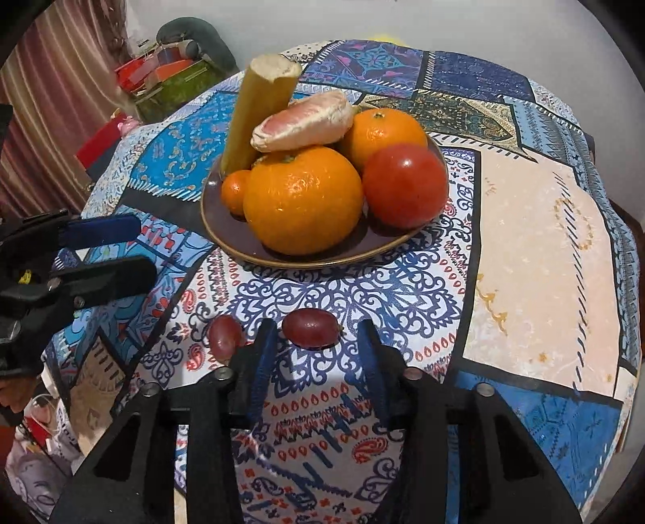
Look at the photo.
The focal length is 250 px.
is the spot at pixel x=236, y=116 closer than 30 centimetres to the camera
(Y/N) Y
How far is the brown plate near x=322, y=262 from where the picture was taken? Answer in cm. About 13.0 centimetres from the camera.
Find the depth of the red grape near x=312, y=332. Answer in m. I'd say 0.115 metres.
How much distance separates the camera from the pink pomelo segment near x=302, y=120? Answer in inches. The camera is 4.5 inches from the pink pomelo segment near x=302, y=120.
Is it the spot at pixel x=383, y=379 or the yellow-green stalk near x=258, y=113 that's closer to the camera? The spot at pixel x=383, y=379 sits closer.
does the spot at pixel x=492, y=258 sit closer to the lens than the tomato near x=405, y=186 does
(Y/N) N
